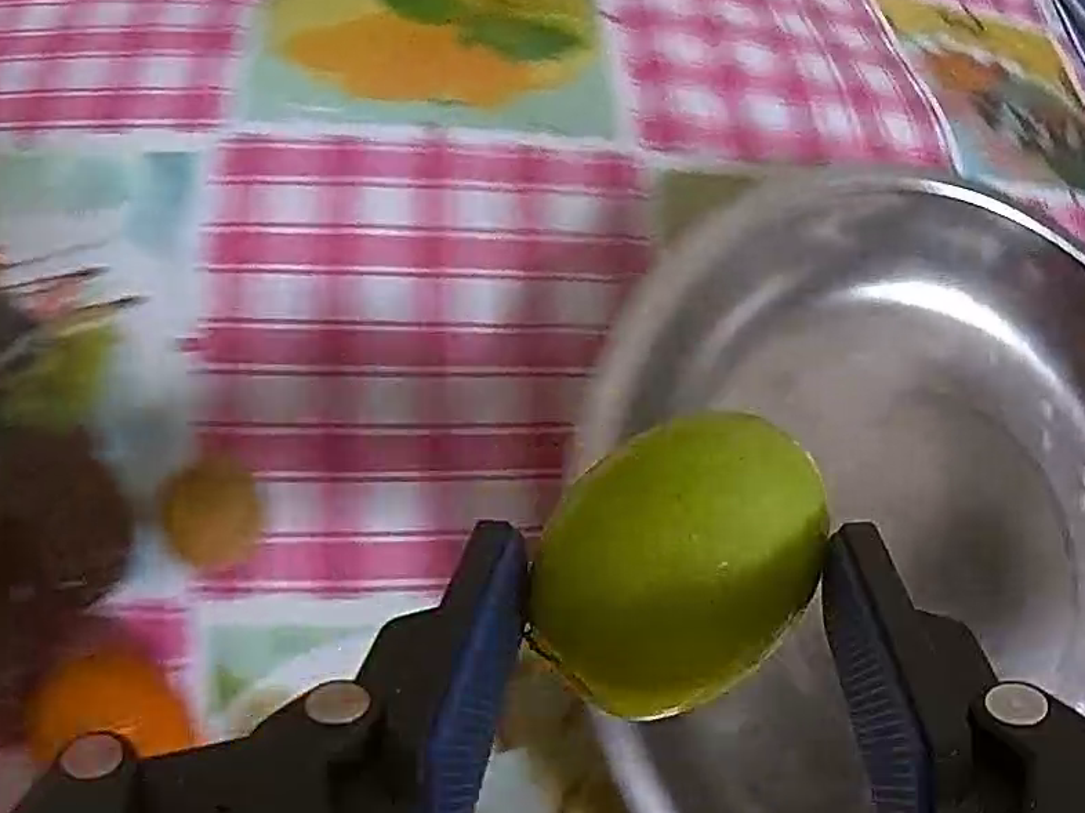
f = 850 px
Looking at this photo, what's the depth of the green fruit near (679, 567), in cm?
10.6cm
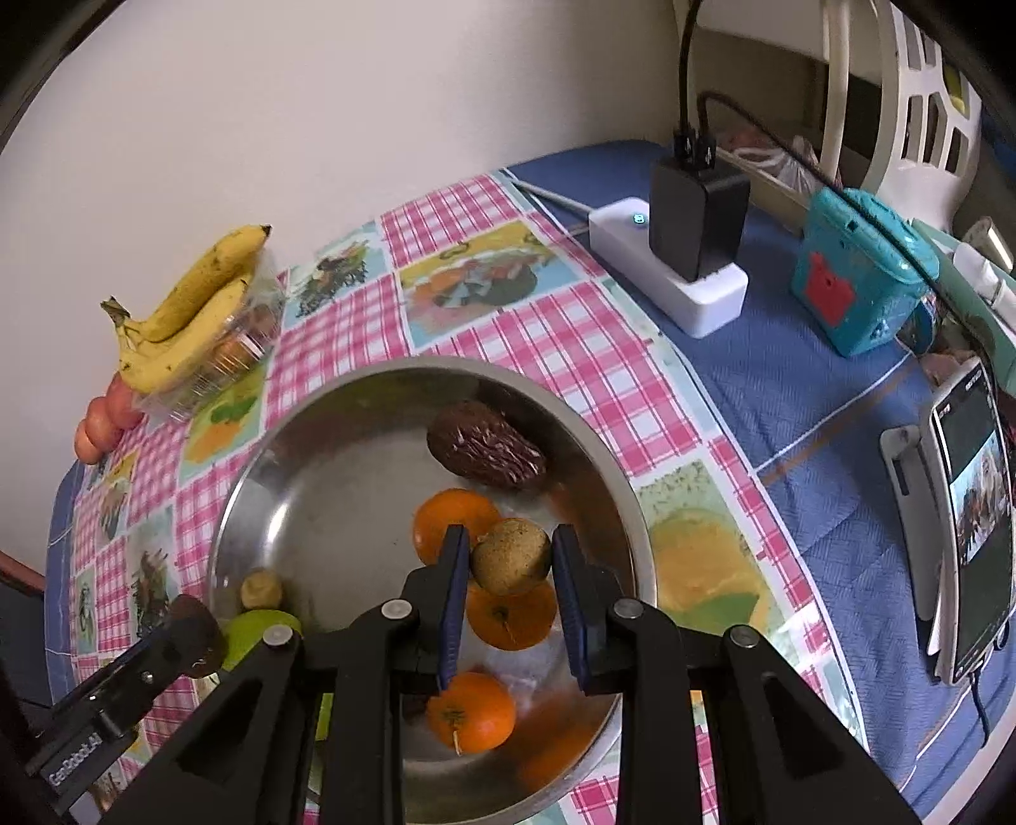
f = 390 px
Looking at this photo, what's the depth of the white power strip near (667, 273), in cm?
19.9cm
